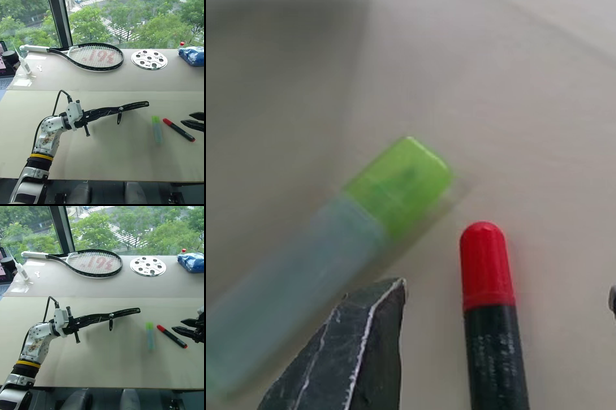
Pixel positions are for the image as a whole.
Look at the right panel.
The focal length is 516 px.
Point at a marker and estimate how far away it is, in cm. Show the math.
Location: (497, 359)
Edges: (469, 390), (525, 382)
Apparent size = sqrt((525 - 469)^2 + (390 - 382)^2) = 57 px
True size ≈ 1.6 cm
Depth = focal length * true size / apparent size = 516 * 1.6 / 57 = 14.5 cm
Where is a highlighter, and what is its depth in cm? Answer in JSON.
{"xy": [309, 272], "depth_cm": 16.5}
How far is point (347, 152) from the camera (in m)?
0.183
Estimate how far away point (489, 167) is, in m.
0.180
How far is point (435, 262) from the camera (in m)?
0.167
